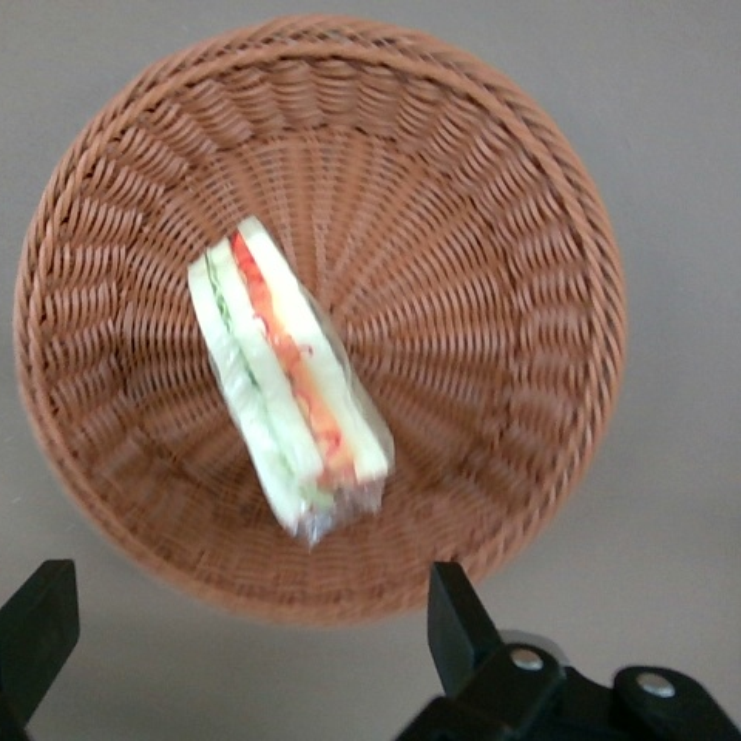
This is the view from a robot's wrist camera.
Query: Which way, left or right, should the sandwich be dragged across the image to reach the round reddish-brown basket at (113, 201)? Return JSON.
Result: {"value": "left"}
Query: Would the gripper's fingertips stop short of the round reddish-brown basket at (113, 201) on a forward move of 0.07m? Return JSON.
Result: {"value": true}
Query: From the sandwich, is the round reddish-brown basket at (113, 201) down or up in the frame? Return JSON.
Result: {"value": "up"}
